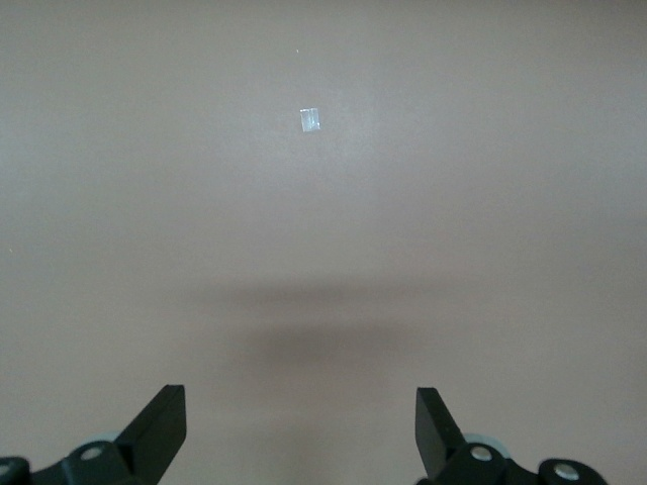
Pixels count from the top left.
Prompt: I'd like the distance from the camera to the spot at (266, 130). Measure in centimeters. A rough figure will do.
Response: 54 centimeters

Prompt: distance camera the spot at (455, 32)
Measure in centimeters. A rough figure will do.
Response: 52 centimeters

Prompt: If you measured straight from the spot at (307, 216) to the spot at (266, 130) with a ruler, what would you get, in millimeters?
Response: 132 millimeters

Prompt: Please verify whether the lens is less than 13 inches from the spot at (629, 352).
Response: no

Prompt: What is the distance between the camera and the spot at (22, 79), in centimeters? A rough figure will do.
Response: 53 centimeters

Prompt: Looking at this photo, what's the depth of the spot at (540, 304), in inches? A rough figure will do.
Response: 23 inches

